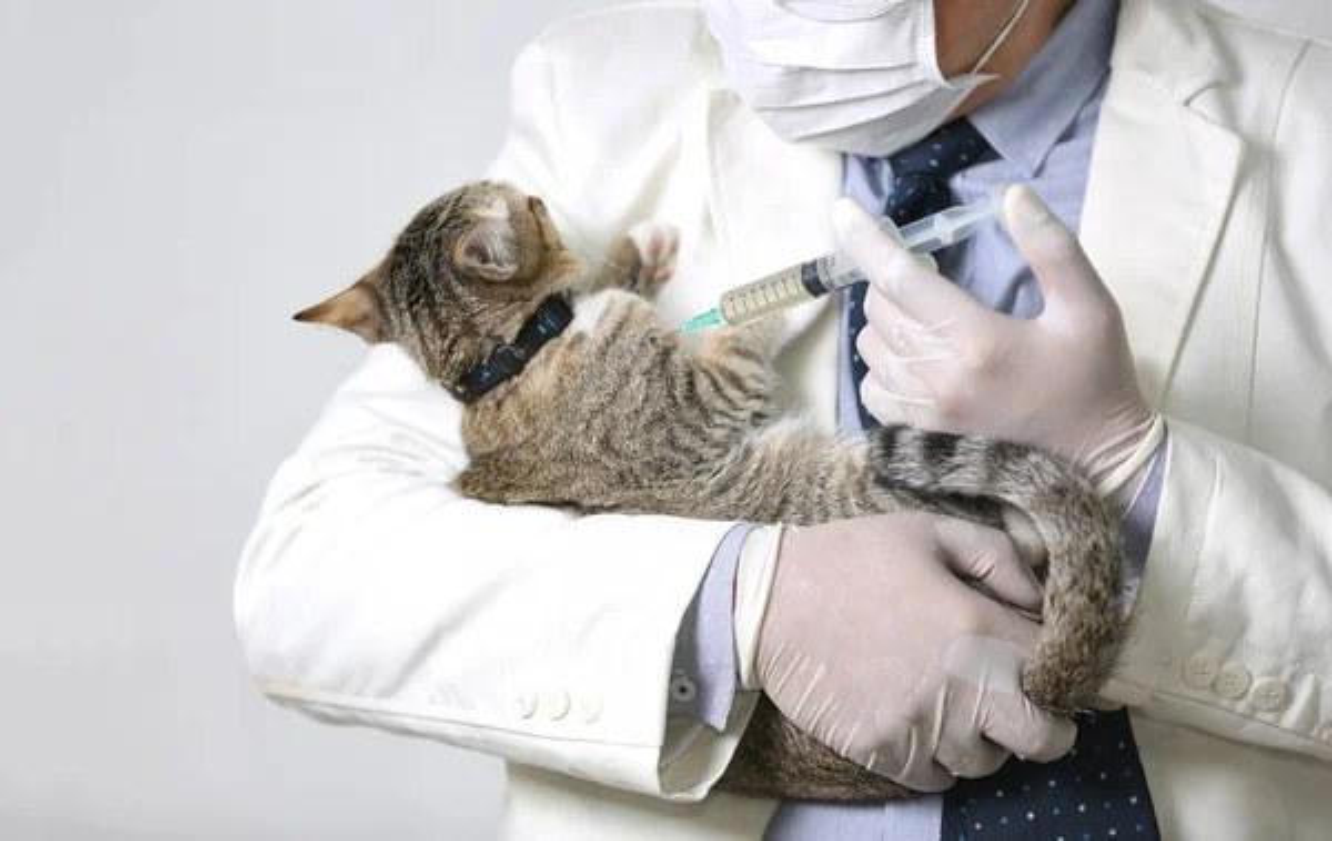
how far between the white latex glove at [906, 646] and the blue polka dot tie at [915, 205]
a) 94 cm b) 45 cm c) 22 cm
c
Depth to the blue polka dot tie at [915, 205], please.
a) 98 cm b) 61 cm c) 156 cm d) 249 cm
a
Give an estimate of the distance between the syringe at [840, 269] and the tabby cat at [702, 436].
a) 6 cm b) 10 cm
b
